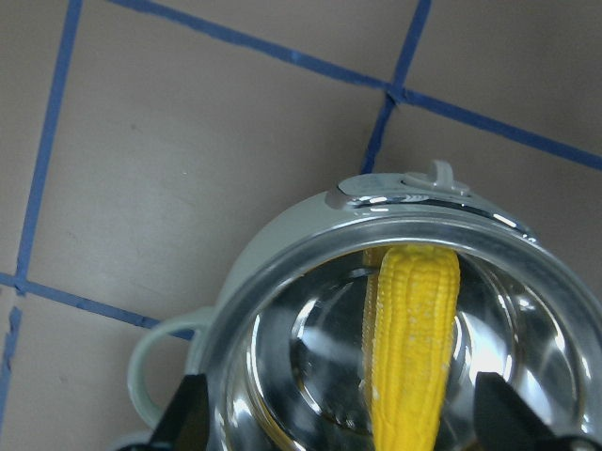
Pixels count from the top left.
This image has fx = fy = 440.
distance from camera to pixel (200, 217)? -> The camera is separated from pixel (200, 217) by 35.5 cm.
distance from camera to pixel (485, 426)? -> The camera is separated from pixel (485, 426) by 13.5 cm.
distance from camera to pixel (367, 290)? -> The camera is separated from pixel (367, 290) by 31.1 cm.
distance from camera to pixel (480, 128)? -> The camera is separated from pixel (480, 128) by 33.9 cm.
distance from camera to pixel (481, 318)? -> The camera is separated from pixel (481, 318) by 31.3 cm.
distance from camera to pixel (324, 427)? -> The camera is separated from pixel (324, 427) by 32.8 cm.
